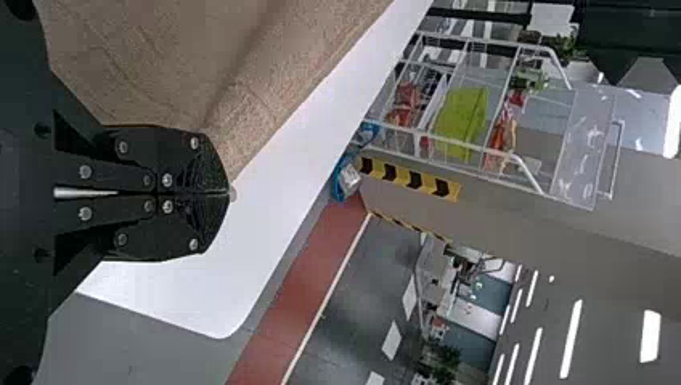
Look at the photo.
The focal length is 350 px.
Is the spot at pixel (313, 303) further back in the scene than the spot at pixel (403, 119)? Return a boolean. true
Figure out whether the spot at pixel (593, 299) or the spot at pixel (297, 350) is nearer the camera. Should be the spot at pixel (297, 350).
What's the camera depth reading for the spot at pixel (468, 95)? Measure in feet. 5.9 feet.
